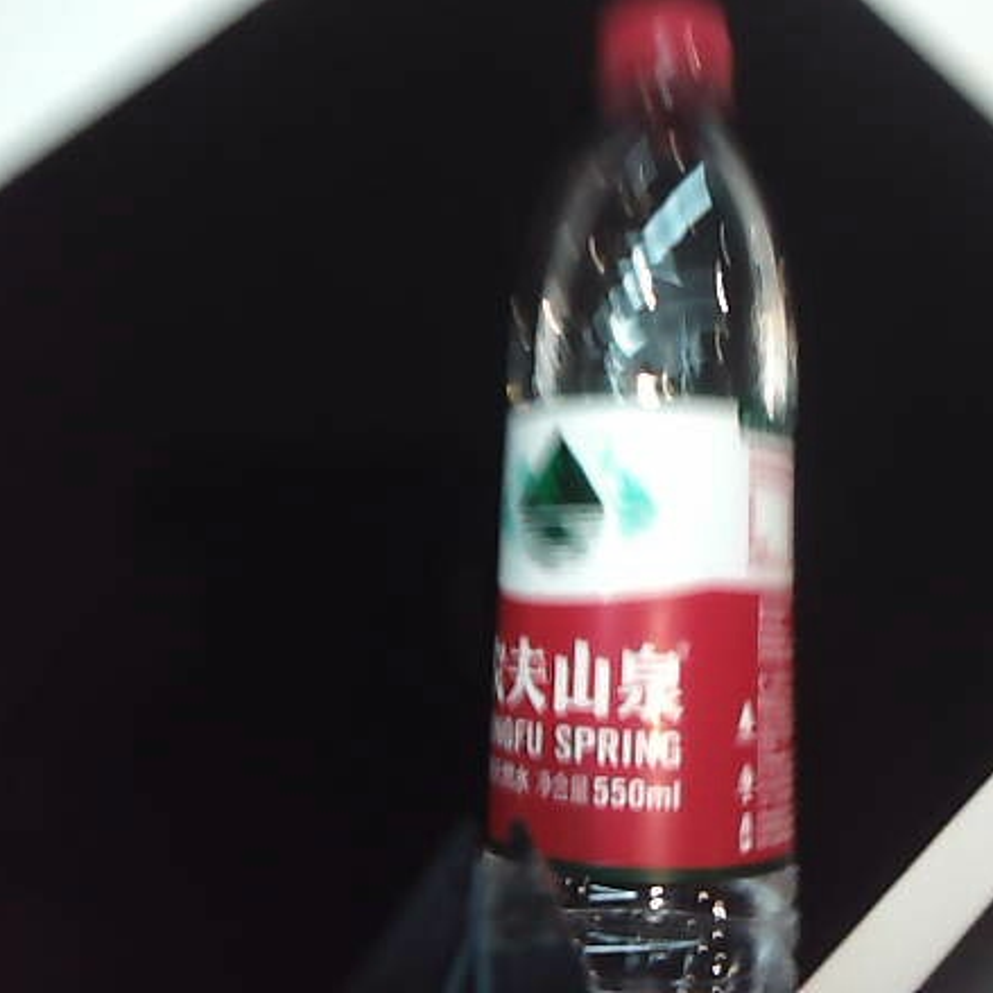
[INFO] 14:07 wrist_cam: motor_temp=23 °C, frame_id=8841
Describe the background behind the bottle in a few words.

Black, with white edges at the corners

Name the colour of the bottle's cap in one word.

Red

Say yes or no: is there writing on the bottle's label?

Yes, there is

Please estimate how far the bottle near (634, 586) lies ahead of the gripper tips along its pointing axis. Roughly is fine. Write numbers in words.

Ten centimetres

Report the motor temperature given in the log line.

23 °C

